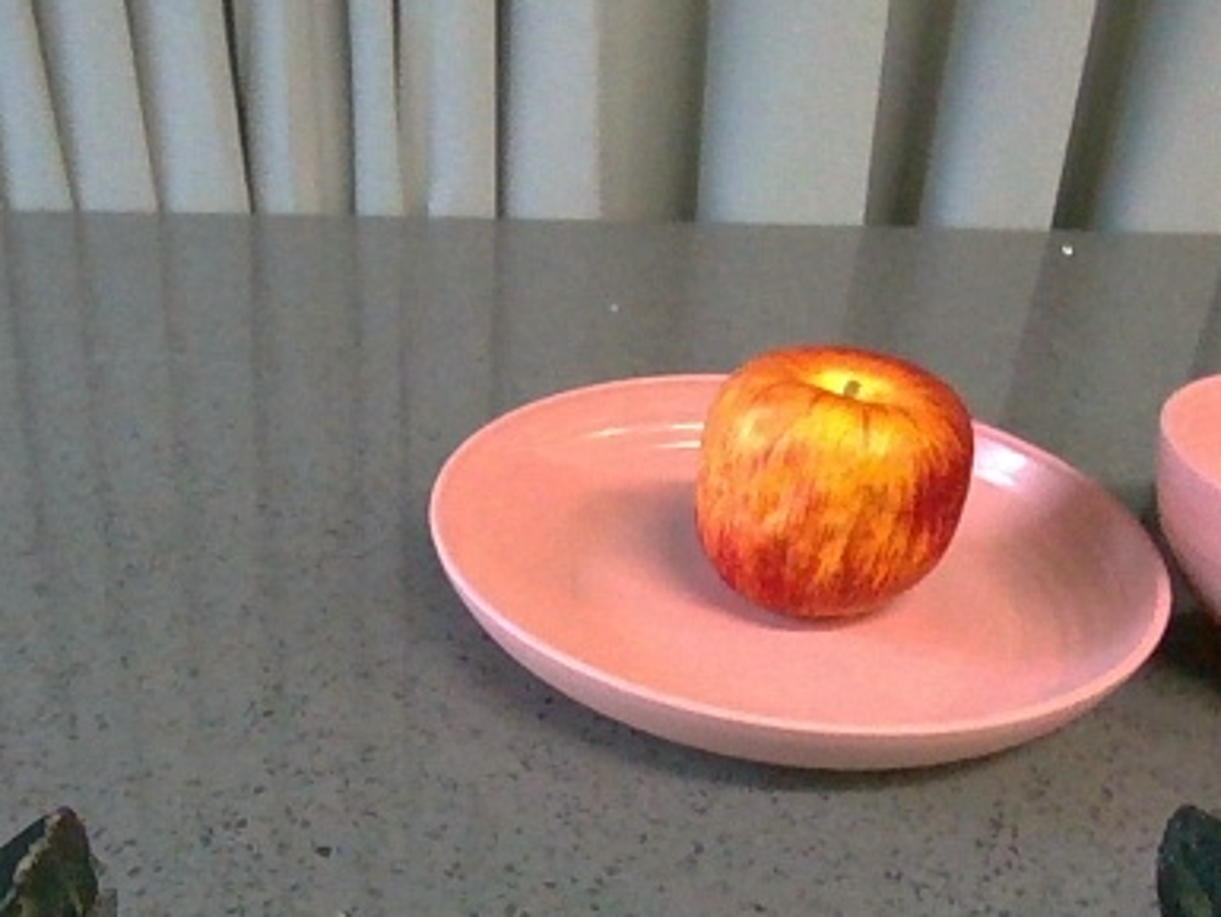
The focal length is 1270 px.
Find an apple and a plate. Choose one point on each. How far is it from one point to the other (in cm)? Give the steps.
Apple: pixel (832, 471), depth ~ 30.0 cm
Plate: pixel (559, 512), depth ~ 38.1 cm
Gap across the image ~ 6.1 cm
Depth gap = 38.1 - 30.0 = 8.1 cm
Straight-line distance = sqrt(gap across the image**2 + depth gap**2) = sqrt(6.1**2 + 8.1**2) = 10.1 cm
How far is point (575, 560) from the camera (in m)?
0.36
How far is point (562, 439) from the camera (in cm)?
40.0
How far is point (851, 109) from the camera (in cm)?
68.9
